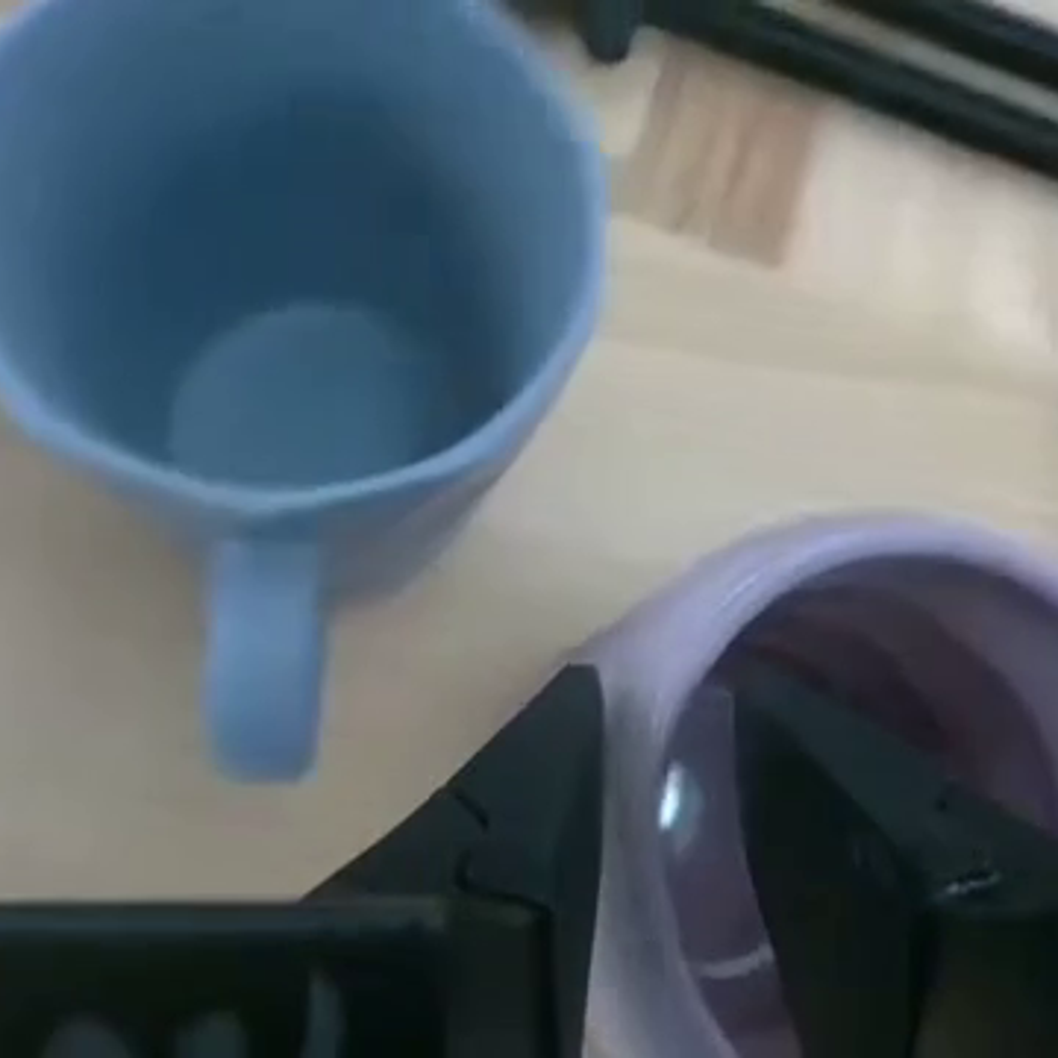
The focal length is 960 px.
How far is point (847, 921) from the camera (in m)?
0.074
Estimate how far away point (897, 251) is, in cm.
44.9
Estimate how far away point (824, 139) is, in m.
0.459
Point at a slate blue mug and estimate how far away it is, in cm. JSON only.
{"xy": [260, 204], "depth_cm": 17.8}
